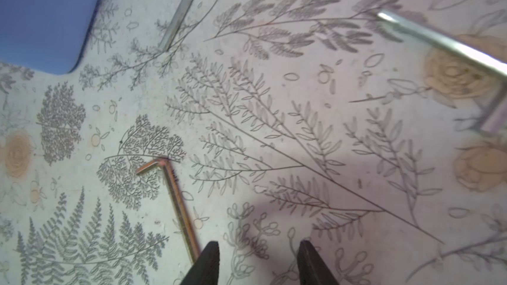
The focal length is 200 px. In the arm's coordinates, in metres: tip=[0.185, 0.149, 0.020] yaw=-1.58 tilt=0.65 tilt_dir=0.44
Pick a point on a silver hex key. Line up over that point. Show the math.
Silver hex key: at (457, 50)
Where the gripper would land: (264, 243)
Offset right in the picture: about 0.088 m
Offset up in the picture: about 0.084 m
Picture right, in the arm's axes = (cos(yaw), sin(yaw)) = (cos(-1.58), sin(-1.58)) = (-0.009, -1.000)
Picture up, in the arm's axes = (-sin(yaw), cos(yaw)) = (1.000, -0.009)
Move = offset right * picture right + offset up * picture up = 0.088 * (-0.009, -1.000) + 0.084 * (1.000, -0.009) = (0.083, -0.089) m
Goal = tip + move = (0.185, 0.149) + (0.083, -0.089) = (0.268, 0.060) m
Distance to move = sqrt(0.083^2 + (-0.089)^2) = 0.122 m
Lined up to begin with (within 0.02 m)? 0.122 >= 0.02, so no
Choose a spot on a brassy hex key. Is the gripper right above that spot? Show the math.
Brassy hex key: at (175, 194)
Where the gripper would land: (264, 243)
Offset right in the picture: about -0.054 m
Offset up in the picture: about 0.023 m
Picture right, in the arm's axes = (cos(yaw), sin(yaw)) = (cos(-1.58), sin(-1.58)) = (-0.009, -1.000)
Picture up, in the arm's axes = (-sin(yaw), cos(yaw)) = (1.000, -0.009)
Move = offset right * picture right + offset up * picture up = -0.054 * (-0.009, -1.000) + 0.023 * (1.000, -0.009) = (0.023, 0.054) m
Goal = tip + move = (0.185, 0.149) + (0.023, 0.054) = (0.208, 0.203) m
Distance to move = sqrt(0.023^2 + 0.054^2) = 0.059 m
Lined up (within 0.02 m)? 0.059 >= 0.02, so no
